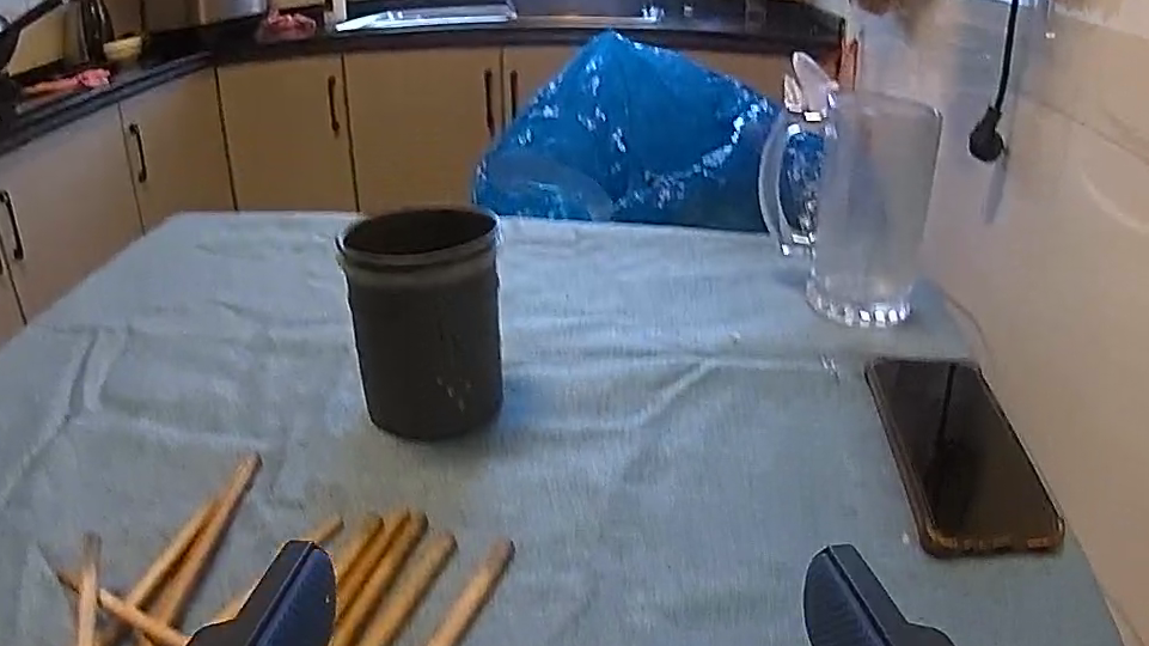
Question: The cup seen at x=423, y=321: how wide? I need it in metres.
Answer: Approximately 0.073 m

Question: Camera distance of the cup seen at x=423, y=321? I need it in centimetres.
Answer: Approximately 33.9 cm

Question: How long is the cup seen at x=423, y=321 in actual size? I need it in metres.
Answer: Approximately 0.122 m

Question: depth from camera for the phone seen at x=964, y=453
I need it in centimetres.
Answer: Approximately 34.6 cm

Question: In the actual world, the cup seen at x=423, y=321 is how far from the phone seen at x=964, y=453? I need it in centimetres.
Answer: Approximately 28.4 cm

